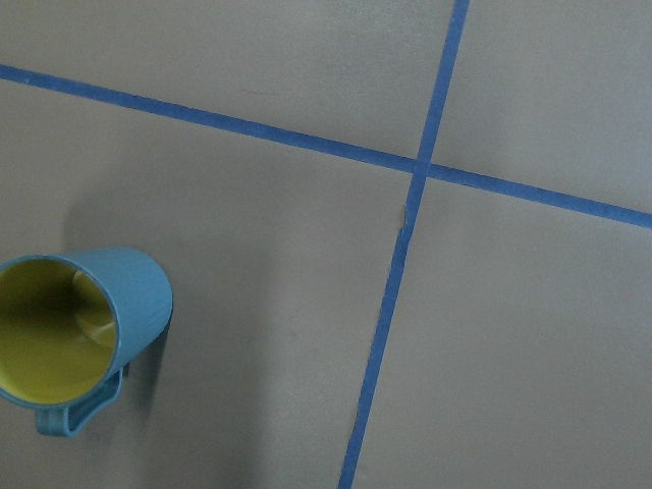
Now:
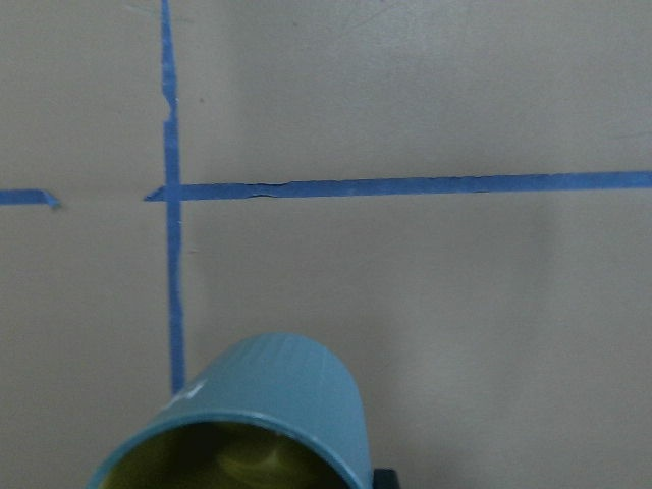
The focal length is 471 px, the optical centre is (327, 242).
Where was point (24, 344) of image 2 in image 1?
out of view
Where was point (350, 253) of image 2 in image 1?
[15, 132]
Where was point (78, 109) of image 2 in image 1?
out of view
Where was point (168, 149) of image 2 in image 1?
out of view
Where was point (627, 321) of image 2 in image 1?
[224, 241]
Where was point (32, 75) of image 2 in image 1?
out of view
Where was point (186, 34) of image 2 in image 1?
out of view
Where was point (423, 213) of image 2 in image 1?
[82, 114]
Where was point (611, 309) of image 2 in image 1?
[214, 229]
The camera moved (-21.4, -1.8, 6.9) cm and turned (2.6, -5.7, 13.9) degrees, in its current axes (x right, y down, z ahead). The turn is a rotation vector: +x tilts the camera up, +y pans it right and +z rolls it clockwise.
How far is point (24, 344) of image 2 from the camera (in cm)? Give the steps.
Match in image 1: out of view, so can't triangulate
Estimated depth ≈ 31.2 cm
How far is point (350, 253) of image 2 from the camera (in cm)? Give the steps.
Match in image 1: (15, 132)
Lens distortion: small
Without the rotation = (15, 132) rotated by (-2.6, 5.7, -13.9) degrees = (66, 227)
Shift in x = 66 - 350 = -284 px
Pixels from centre = 66 - 327 = -261 px
Depth = (focal length * move right - pixels from centre * move ahead) / shift = (471 * (-21.4) - (-261) * 6.9) / (-284) = (-10079.4 - (-1800.9)) / (-284) = -8278.5 / (-284) = 29.1 cm
